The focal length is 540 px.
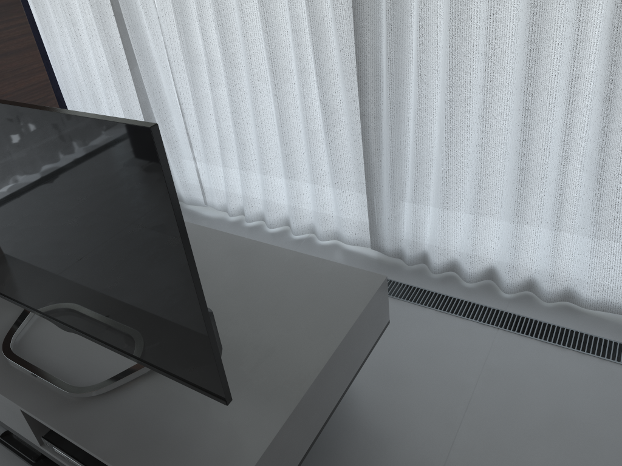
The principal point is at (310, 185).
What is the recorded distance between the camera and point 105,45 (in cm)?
291

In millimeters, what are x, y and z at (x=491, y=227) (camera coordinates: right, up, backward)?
(750, -178, -2234)

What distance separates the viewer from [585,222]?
1.98m

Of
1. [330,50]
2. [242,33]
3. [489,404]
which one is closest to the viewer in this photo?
[489,404]

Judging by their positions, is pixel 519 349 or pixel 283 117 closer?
pixel 519 349

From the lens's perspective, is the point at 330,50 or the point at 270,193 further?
the point at 270,193

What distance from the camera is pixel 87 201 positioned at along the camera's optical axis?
1135 millimetres

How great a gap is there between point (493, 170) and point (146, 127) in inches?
61.0

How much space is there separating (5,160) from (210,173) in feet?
5.72

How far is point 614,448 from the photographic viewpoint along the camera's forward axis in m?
1.66

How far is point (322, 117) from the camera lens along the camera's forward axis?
2.37 metres

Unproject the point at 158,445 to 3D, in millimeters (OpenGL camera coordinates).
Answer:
(-361, -617, -1269)

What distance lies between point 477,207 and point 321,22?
98 centimetres

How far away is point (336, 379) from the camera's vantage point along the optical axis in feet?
4.94

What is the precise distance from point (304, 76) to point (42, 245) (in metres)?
1.35

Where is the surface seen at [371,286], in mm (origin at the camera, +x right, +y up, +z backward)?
(189, -318, -1681)

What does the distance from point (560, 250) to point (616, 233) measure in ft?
0.69

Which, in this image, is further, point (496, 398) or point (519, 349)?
point (519, 349)

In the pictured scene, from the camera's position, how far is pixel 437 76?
2061 mm

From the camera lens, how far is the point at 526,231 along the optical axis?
2125 mm

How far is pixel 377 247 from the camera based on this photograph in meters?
2.59

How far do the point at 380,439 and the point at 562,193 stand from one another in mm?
1084

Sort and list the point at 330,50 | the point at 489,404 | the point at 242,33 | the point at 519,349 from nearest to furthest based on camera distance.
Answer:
1. the point at 489,404
2. the point at 519,349
3. the point at 330,50
4. the point at 242,33
